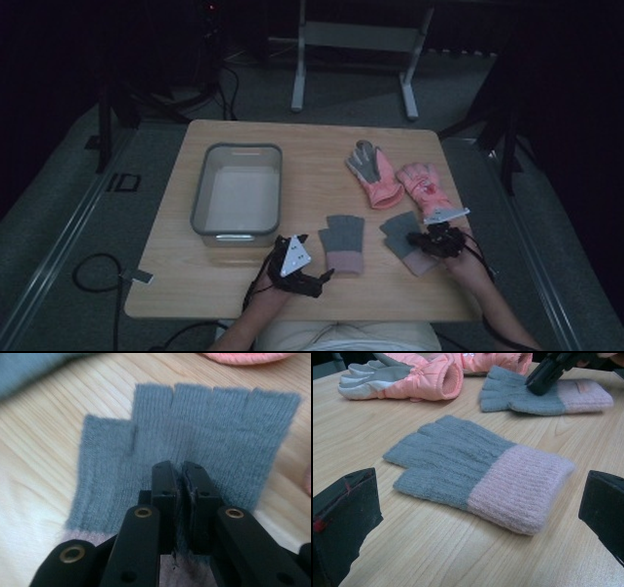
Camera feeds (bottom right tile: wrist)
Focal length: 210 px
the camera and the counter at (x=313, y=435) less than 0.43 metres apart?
yes

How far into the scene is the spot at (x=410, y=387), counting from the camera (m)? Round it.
around 0.29 metres

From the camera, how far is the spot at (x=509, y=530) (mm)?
around 142 millimetres

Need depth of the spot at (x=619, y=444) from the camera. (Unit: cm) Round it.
around 21 centimetres

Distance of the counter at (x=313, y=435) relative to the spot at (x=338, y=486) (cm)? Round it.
around 23 centimetres

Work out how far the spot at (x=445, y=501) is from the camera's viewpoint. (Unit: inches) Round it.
around 6 inches

